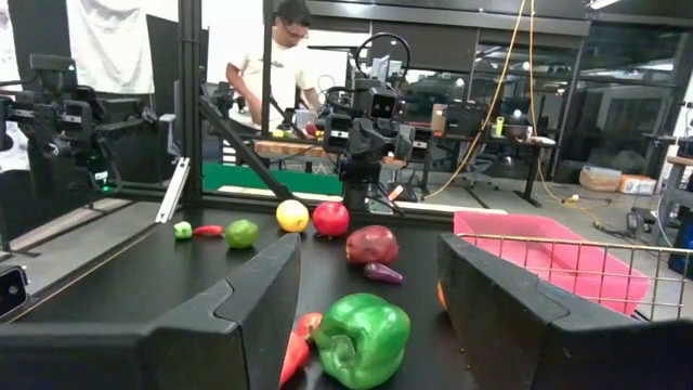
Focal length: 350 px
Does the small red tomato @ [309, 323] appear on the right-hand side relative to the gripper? No
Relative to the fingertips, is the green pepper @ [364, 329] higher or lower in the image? Lower
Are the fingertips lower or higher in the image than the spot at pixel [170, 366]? Higher
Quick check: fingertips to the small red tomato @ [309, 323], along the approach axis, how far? 19.5 centimeters
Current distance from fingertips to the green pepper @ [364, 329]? 20.9 centimeters
